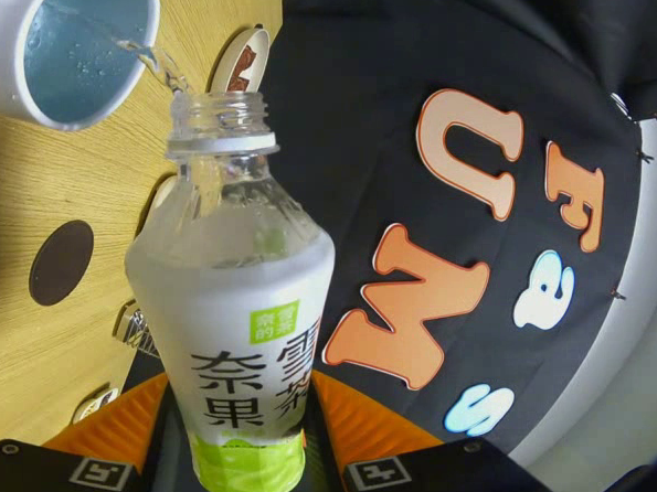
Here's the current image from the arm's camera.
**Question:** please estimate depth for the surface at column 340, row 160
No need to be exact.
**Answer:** 74 cm.

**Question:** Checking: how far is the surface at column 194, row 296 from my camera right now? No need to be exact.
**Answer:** 8 cm.

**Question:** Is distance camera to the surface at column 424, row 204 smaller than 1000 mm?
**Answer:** Yep.

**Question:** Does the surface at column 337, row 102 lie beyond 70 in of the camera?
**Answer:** Nope.

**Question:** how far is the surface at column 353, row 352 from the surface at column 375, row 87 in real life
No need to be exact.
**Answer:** 68 cm.

